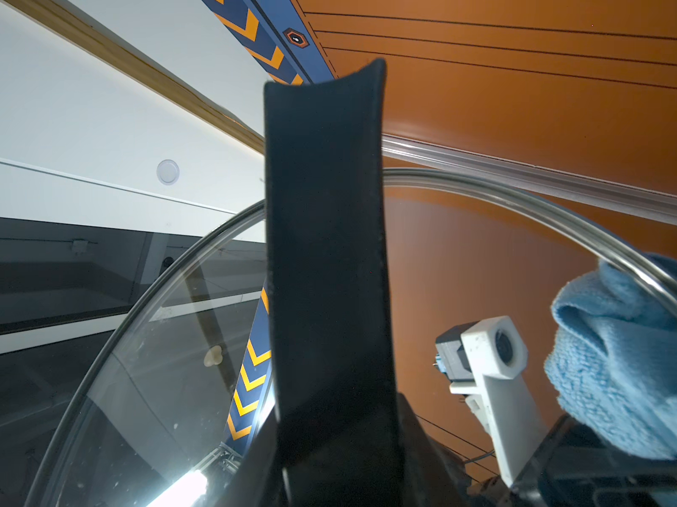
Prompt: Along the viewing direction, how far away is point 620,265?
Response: 13.7 cm.

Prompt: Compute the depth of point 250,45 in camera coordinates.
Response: 55.1 cm.

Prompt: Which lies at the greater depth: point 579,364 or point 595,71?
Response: Point 595,71.

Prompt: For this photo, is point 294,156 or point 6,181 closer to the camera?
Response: Point 294,156.

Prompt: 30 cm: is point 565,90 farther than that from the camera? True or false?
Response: True.

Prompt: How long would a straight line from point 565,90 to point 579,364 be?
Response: 39.8 cm.

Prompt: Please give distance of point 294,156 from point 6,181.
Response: 167.8 cm.

